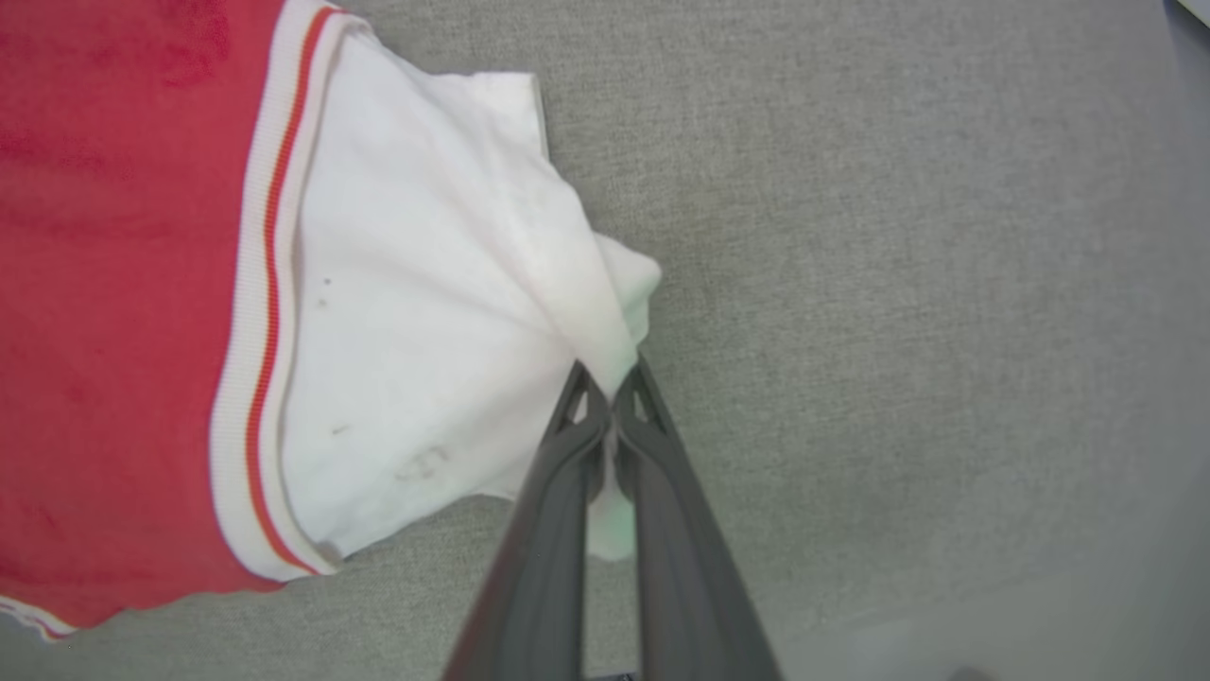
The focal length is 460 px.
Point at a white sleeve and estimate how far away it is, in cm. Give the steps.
Pixel: (425, 311)
Endpoints: (407, 525), (514, 73)
Apparent size = sqrt((514 - 407)^2 + (525 - 73)^2) = 464 px
True size: about 12.5 cm
Depth = focal length * true size / apparent size = 460 * 12.5 / 464 = 12.4 cm
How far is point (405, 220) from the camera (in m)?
0.115
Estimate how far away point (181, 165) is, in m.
0.121
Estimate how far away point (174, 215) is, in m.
0.123
